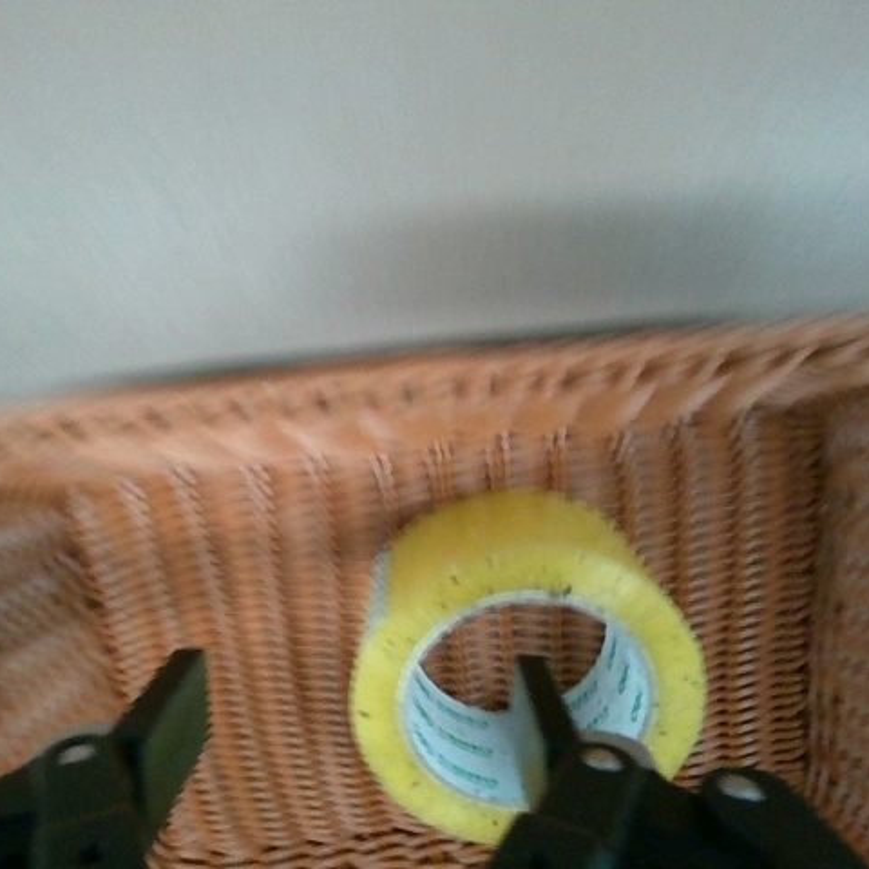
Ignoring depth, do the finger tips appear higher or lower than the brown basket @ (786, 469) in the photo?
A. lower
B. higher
A. lower
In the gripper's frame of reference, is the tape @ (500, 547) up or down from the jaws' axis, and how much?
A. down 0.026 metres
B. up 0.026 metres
B. up 0.026 metres
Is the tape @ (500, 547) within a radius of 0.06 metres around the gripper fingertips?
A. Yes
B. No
B. No
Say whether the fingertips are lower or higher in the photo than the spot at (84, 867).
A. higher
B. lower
A. higher
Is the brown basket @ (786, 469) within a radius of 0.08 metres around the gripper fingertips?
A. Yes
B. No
B. No
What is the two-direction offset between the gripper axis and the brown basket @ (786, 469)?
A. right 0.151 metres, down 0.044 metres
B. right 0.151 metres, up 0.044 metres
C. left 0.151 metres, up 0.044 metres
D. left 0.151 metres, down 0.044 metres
B. right 0.151 metres, up 0.044 metres
